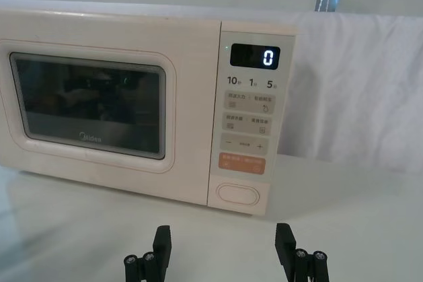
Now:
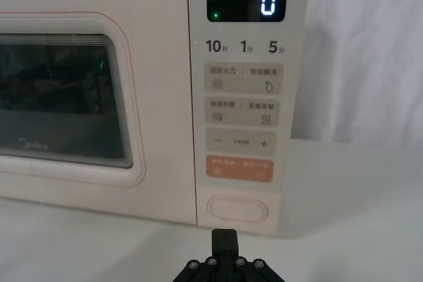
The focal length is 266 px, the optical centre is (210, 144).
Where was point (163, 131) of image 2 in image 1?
[191, 133]
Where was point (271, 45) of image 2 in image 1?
[268, 83]
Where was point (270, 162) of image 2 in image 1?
[263, 160]
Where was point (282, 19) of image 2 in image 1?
[276, 68]
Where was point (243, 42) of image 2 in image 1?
[251, 80]
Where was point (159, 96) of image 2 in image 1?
[192, 109]
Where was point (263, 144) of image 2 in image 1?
[259, 147]
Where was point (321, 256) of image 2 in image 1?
[296, 233]
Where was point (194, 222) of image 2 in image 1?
[204, 203]
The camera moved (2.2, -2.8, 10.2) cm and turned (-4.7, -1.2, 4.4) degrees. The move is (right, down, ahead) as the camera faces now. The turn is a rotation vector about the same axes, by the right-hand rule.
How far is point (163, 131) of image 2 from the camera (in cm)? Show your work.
In image 1: (191, 133)
Lens distortion: small
Corrected for the turn = (191, 133) rotated by (4.7, 1.2, -4.4) degrees = (195, 112)
Shift in x = 195 - 163 = 32 px
Pixels from centre = 195 - 210 = -15 px
Depth = (focal length * move right - pixels from centre * move ahead) / shift = (266 * 2.2 - (-15) * 10.2) / 32 = (585.2 - (-153)) / 32 = 738.2 / 32 = 23.1 cm
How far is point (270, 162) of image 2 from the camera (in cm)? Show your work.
In image 1: (263, 160)
Lens distortion: small
Corrected for the turn = (263, 160) rotated by (4.7, 1.2, -4.4) degrees = (269, 134)
Shift in y = 134 - 162 = -28 px
Pixels from centre = 134 - 144 = -10 px
Depth = (focal length * move down - pixels from centre * move ahead) / shift = (266 * (-2.8) - (-10) * 10.2) / (-28) = (-744.8 - (-102)) / (-28) = -642.8 / (-28) = 23.0 cm
